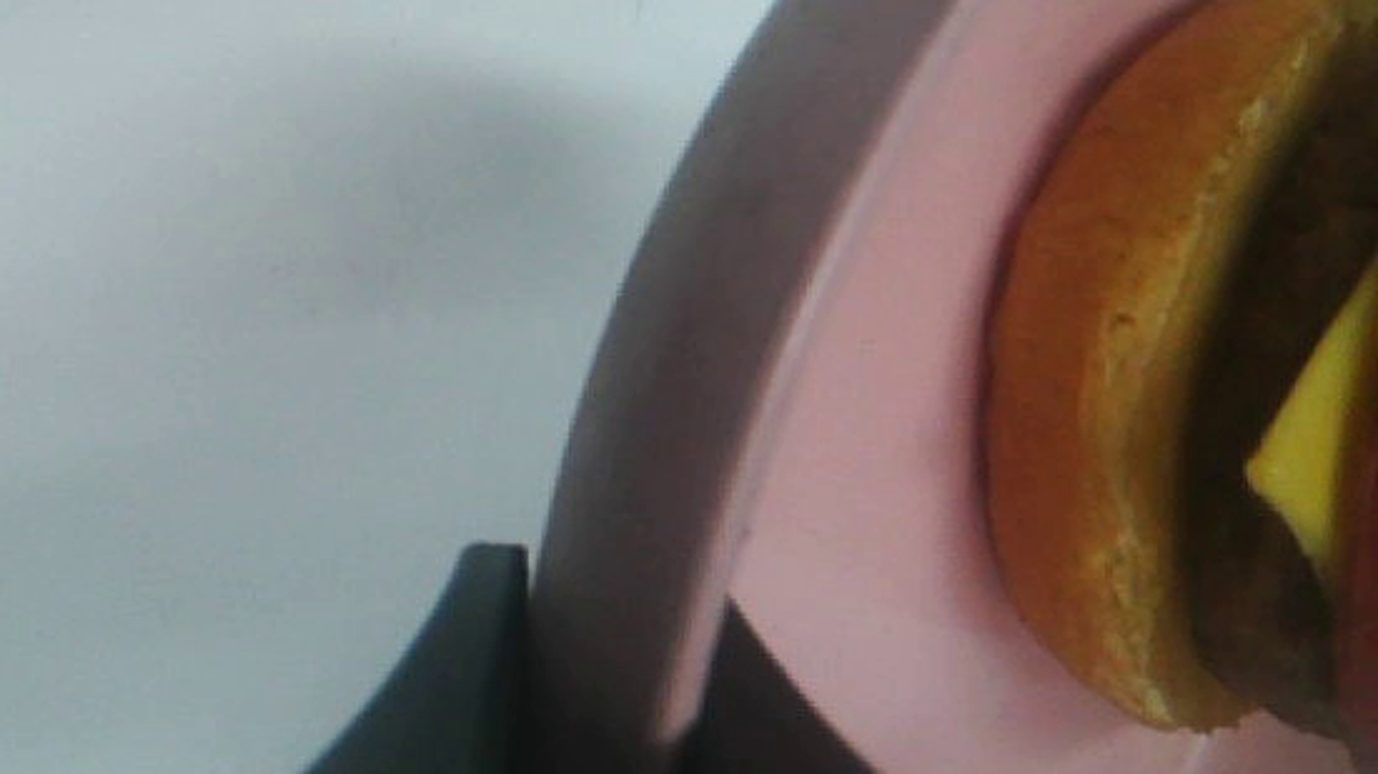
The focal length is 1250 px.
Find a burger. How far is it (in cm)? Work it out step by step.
Position in the image: (1128, 409)
Endpoints: (1180, 21), (1180, 727)
Size in the image = 727 - 21 = 706 px
Actual size ≈ 8.3 cm
Depth = focal length × actual size / size in the image = 1250 × 8.3 / 706 = 14.7 cm
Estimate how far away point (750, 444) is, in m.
0.079
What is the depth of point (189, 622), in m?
0.304
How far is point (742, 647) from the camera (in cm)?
9.8
